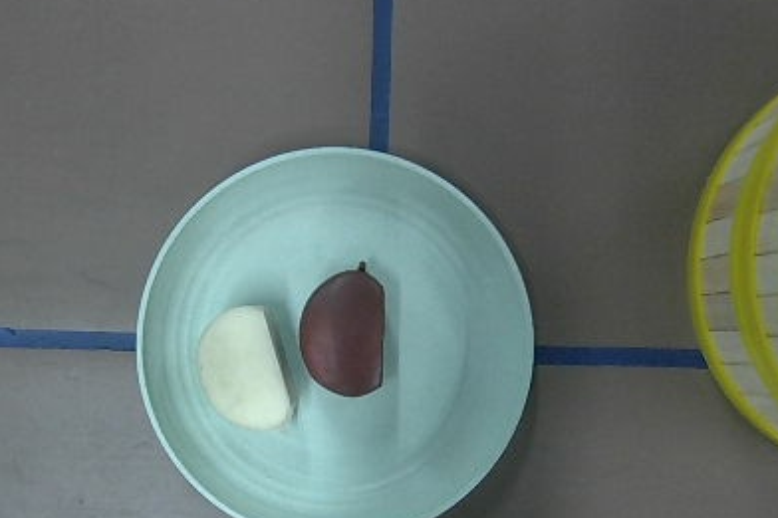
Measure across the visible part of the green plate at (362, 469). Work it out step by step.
Actual size ≈ 20.0 cm
Edge pixels: (137, 346), (532, 346)
Size in the image = 532 − 137 = 395 px
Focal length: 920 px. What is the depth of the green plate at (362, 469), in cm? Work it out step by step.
Depth = focal length × actual size ÷ size in the image = 920 × 20.0 ÷ 395 = 46.6 cm
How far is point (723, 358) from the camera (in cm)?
46.8
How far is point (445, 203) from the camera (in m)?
0.461
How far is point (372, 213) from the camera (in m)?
0.478
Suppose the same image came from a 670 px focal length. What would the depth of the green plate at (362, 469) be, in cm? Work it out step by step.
Depth = focal length × actual size ÷ size in the image = 670 × 20.0 ÷ 395 = 33.9 cm
